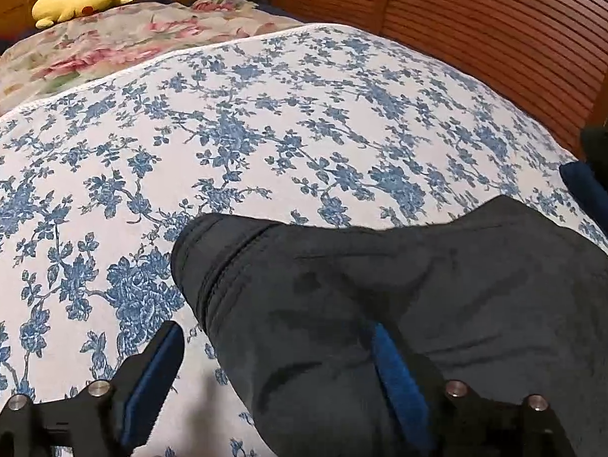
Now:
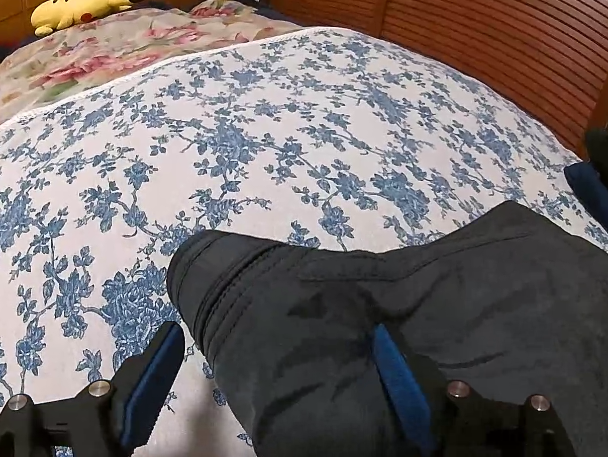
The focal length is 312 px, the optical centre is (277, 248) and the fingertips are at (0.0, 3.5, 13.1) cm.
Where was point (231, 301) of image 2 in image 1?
[230, 280]
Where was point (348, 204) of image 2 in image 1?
[346, 195]
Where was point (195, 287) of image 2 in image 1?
[198, 270]
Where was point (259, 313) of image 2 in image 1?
[257, 292]
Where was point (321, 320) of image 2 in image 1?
[318, 299]
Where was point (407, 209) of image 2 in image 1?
[403, 201]
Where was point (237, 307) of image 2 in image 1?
[236, 286]
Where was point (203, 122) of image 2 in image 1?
[205, 114]
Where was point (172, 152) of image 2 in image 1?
[175, 143]
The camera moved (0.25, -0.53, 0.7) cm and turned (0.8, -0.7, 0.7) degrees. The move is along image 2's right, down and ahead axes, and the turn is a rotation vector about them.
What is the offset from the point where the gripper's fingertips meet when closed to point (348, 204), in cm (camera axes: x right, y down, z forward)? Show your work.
Same point in image 1: (346, 195)
Lens distortion: small
Without the rotation = (346, 195) rotated by (-0.8, 0.7, -0.7) degrees = (349, 198)
Shift in y = 198 - 204 = -6 px, too small to triangulate
Depth by eye: about 22.9 cm
Right of the camera: about 5.4 cm
Down from the camera: about -3.3 cm
From the fingertips = (right, down, depth) - fingertips = (5.4, -3.3, 22.9) - (0.0, 3.5, 13.1) = (5.4, -6.8, 9.8) cm
Between the fingers? no
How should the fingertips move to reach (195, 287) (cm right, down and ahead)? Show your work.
Same point in image 1: (198, 270)
Lens distortion: small
Without the rotation = (198, 270) rotated by (-0.8, 0.7, -0.7) degrees = (202, 275)
Shift in y = 275 - 287 = -12 px
Pixels from centre = 275 - 248 = 27 px
Depth = (focal length * move down - pixels from centre * move ahead) / shift = (312 * (-0.53) - 27 * 0.7) / (-12) = (-165.36 - 18.9) / (-12) = -184.26 / (-12) = 15.4 cm
Right of the camera: about -4.2 cm
Down from the camera: about 1.9 cm
From the fingertips = (right, down, depth) - fingertips = (-4.2, 1.9, 15.4) - (0.0, 3.5, 13.1) = (-4.2, -1.6, 2.3) cm
Between the fingers? no
